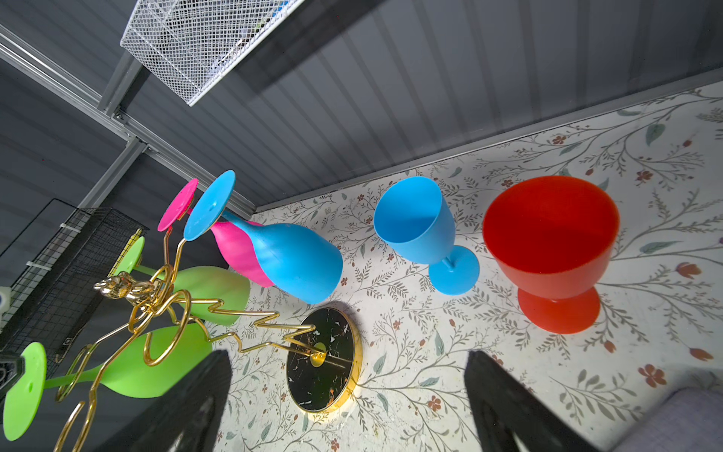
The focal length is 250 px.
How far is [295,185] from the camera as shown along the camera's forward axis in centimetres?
79.1

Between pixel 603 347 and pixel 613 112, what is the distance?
0.310 metres

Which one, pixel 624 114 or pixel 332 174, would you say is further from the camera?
pixel 332 174

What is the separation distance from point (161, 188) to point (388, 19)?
2.493 ft

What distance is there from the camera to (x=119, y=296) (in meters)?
0.238

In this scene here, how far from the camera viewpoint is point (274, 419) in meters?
0.450

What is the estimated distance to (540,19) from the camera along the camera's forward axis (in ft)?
1.086

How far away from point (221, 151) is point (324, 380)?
0.629 m

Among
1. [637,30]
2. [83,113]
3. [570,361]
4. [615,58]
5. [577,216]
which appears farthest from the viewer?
[83,113]

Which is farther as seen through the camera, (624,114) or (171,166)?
(171,166)

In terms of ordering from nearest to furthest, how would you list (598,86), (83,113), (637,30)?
1. (637,30)
2. (598,86)
3. (83,113)

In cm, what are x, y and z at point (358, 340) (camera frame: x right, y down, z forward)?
(1.7, 18.4, 41.5)

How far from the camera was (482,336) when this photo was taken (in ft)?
1.068

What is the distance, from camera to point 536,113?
0.436 m

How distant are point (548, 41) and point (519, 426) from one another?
18.13 inches

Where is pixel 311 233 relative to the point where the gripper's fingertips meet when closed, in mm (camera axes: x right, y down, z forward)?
(-44, -35, 217)

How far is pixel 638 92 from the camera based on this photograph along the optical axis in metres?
0.373

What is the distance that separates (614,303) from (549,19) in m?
0.333

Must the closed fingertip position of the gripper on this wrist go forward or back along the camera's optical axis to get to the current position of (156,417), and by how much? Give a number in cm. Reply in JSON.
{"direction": "back", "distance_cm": 3.1}

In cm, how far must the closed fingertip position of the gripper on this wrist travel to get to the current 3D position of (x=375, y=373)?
33.6

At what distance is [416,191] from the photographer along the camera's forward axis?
1.027 ft

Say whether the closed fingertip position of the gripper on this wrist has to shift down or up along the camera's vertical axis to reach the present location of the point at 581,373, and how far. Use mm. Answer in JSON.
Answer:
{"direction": "down", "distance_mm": 96}

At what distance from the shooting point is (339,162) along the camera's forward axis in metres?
0.655

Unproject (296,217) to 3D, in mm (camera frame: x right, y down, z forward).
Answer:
(-149, -7, 733)

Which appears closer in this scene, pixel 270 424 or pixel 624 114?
pixel 624 114

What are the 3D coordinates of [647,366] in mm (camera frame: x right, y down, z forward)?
(279, 127, 236)

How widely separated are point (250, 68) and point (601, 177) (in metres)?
0.588
